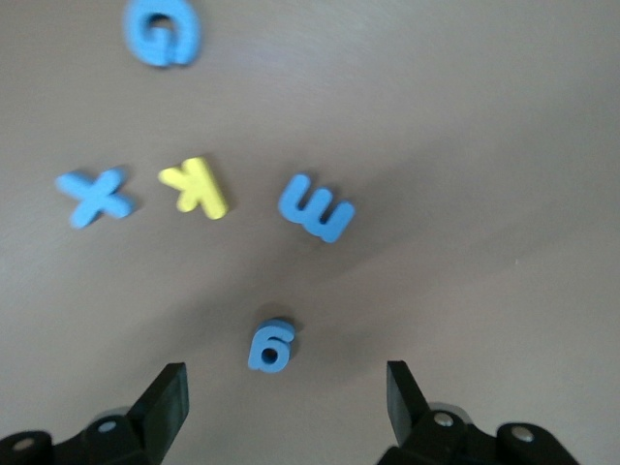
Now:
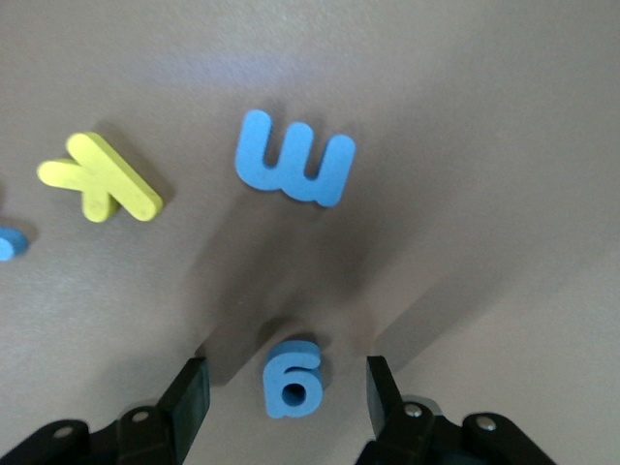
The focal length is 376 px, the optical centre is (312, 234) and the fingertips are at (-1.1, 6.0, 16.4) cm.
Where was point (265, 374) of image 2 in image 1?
[255, 337]
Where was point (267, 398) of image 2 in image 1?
[251, 354]
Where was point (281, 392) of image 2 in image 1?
[261, 352]
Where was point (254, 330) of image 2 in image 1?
[256, 306]
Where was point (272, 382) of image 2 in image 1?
[258, 343]
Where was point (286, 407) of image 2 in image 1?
[261, 363]
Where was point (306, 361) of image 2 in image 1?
[284, 335]
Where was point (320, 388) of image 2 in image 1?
[287, 356]
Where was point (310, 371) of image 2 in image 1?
[284, 343]
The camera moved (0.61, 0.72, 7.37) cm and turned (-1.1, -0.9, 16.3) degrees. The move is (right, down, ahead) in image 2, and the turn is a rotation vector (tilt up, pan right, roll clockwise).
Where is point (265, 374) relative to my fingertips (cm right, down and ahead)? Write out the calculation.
In image 1: (255, 337)
Lens distortion: small
Without the rotation = (255, 337) rotated by (1.1, 0.9, -16.3) degrees = (291, 340)
Disparity in y = 340 - 374 = -34 px
Pixels from centre = 340 - 234 = 106 px
Depth = (focal length × move down - pixels from centre × move ahead) / disparity = (376 × 0.72 - 106 × 7.37) / (-34) = (270.72 - 781.22) / (-34) = -510.5 / (-34) = 15.0 cm
Right of the camera = (x - centre x) × depth / focal length = (265 - 312) × 15.0 / 376 = -1.9 cm
Down from the camera = (y - centre y) × depth / focal length = (374 - 234) × 15.0 / 376 = 5.6 cm
From the fingertips = (right, down, depth) - fingertips = (-1.9, 5.6, 15.0) - (-1.1, 6.0, 16.4) = (-0.8, -0.4, -1.4) cm
Between the fingers? yes
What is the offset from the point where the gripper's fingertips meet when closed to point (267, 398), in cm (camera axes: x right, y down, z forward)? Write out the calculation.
In image 1: (251, 354)
Lens distortion: small
Without the rotation = (251, 354) rotated by (1.1, 0.9, -16.3) degrees = (292, 357)
Disparity in y = 357 - 398 = -41 px
Pixels from centre = 357 - 234 = 123 px
Depth = (focal length × move down - pixels from centre × move ahead) / disparity = (376 × 0.72 - 123 × 7.37) / (-41) = (270.72 - 906.51) / (-41) = -635.79 / (-41) = 15.5 cm
Right of the camera = (x - centre x) × depth / focal length = (267 - 312) × 15.5 / 376 = -1.9 cm
Down from the camera = (y - centre y) × depth / focal length = (398 - 234) × 15.5 / 376 = 6.8 cm
From the fingertips = (right, down, depth) - fingertips = (-1.9, 6.8, 15.5) - (-1.1, 6.0, 16.4) = (-0.8, 0.8, -0.9) cm
Between the fingers? yes
